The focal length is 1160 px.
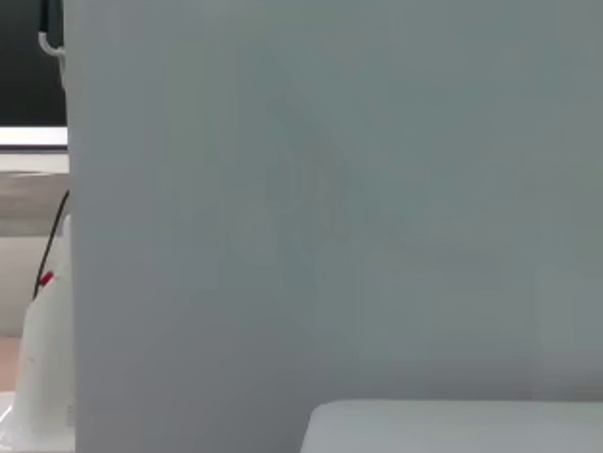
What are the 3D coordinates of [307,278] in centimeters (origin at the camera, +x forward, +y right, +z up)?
(80.5, 0.4, -3.6)

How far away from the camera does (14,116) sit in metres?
5.69

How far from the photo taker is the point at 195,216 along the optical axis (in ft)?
2.64

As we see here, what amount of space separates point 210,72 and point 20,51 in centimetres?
502.5

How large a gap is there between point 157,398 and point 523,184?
29.3 cm

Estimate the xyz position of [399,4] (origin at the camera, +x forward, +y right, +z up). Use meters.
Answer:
(0.761, 0.064, 0.147)

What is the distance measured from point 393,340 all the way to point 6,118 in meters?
5.13

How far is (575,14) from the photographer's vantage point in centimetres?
75.2

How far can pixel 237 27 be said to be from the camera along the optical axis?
774 millimetres

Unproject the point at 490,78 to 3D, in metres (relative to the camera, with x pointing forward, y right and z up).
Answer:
(0.766, 0.125, 0.099)

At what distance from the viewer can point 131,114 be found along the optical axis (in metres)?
0.79

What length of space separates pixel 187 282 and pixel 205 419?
9.8 cm

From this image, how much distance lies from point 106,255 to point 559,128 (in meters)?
0.32

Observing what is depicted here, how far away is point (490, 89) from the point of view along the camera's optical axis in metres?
0.77

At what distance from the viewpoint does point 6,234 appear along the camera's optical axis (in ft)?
15.24

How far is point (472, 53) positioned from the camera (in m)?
0.76

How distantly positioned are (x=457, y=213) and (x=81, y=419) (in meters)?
0.30

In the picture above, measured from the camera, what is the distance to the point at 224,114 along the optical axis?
787 mm
